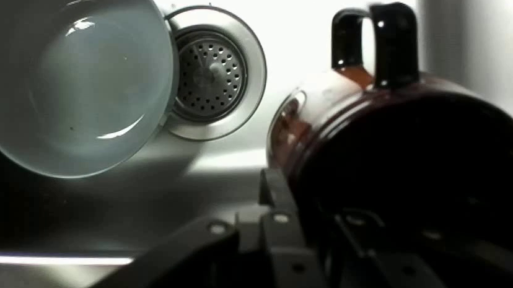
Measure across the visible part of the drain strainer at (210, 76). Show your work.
Actual size ≈ 8.0 cm
Edge pixels: (209, 121), (212, 31)
Size in pixels = √((212 − 209)² + (121 − 31)²) = 90 px
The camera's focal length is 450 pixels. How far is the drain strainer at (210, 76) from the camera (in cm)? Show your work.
Distance = focal length × actual size ÷ size in pixels = 450 × 8.0 ÷ 90 = 40.0 cm
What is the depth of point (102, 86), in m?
0.426
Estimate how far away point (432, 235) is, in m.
0.118
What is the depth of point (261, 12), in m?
0.390
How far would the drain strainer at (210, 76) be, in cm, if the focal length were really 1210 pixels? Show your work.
Distance = focal length × actual size ÷ size in pixels = 1210 × 8.0 ÷ 90 = 107.6 cm
